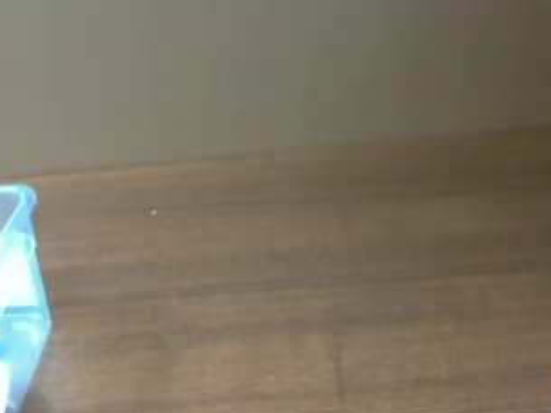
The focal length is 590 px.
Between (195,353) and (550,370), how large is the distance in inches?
8.27

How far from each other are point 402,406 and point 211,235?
0.729 feet

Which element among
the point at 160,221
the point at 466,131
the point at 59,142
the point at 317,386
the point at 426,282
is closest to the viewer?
the point at 317,386

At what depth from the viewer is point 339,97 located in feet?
1.997

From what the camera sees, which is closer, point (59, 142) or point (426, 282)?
point (426, 282)

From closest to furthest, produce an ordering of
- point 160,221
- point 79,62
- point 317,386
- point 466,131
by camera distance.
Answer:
1. point 317,386
2. point 160,221
3. point 79,62
4. point 466,131

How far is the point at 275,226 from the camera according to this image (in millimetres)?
504

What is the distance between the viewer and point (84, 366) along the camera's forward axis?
1.220 ft

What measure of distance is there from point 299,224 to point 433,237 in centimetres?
11.0

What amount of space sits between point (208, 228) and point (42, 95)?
0.226 m

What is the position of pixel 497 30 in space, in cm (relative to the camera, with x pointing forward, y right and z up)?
(59.0, 22.6, 18.0)

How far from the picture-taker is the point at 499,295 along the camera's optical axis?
40.7 cm

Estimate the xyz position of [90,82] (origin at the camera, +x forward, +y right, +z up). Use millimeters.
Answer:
(574, -183, 123)

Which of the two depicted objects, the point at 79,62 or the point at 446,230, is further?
the point at 79,62

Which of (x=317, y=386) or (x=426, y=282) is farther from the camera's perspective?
(x=426, y=282)

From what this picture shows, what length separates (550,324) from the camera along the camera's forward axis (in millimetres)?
380

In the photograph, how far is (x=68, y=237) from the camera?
0.507 metres

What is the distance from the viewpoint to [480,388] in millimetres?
338

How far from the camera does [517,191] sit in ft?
1.736

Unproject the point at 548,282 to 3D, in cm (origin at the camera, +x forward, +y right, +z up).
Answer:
(41.6, 19.0, -5.3)

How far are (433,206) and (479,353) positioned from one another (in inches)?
7.02

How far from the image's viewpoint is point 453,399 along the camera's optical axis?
0.332 m

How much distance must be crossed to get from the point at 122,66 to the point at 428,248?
13.20 inches
